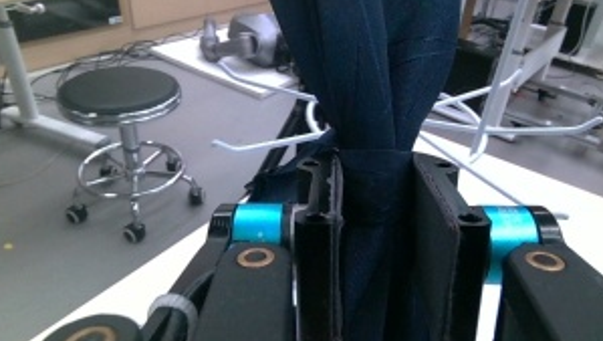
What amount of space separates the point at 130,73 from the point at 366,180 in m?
1.36

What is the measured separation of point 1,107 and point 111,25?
88.7 centimetres

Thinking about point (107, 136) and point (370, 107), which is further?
point (107, 136)

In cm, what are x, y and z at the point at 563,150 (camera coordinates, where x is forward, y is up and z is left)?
(190.8, 9.2, -119.3)

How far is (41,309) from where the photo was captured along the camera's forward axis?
1143 mm

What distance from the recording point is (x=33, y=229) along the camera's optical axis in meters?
1.38

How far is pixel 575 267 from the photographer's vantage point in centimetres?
6.5

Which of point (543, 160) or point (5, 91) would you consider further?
point (5, 91)

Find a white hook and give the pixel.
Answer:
(257, 142)

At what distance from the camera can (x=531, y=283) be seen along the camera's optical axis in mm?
62

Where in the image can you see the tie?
(378, 79)

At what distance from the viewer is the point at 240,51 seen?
235.5 centimetres

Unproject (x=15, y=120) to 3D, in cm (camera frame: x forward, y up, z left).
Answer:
(181.2, 20.1, 113.6)

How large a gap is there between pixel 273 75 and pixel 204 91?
369 millimetres

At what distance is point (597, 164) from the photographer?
1.82 metres

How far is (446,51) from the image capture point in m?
0.11

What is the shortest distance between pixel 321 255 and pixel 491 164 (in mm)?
608

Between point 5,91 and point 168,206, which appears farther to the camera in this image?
point 5,91

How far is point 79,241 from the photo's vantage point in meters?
1.34
